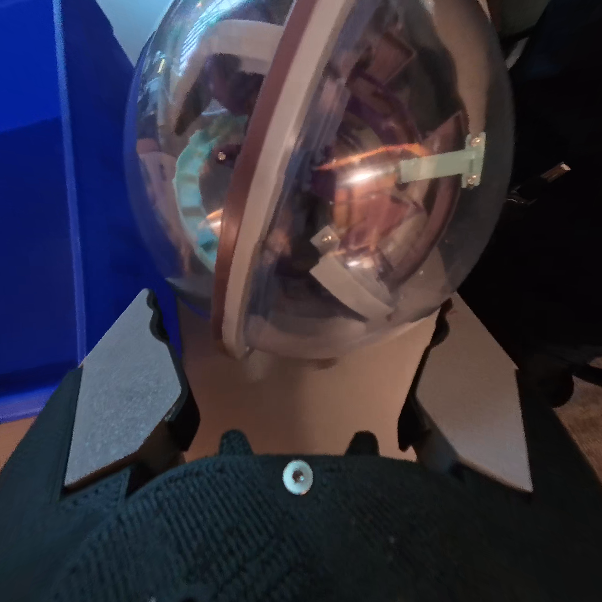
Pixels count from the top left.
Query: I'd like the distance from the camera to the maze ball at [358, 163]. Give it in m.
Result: 0.067 meters
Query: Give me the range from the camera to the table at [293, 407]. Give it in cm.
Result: 20.0 centimeters
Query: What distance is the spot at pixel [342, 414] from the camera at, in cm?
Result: 19.5 centimeters
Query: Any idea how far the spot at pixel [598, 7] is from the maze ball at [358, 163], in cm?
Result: 27.7 centimeters
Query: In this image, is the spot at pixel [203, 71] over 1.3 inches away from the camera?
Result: Yes
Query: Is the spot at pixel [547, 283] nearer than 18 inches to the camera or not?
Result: Yes
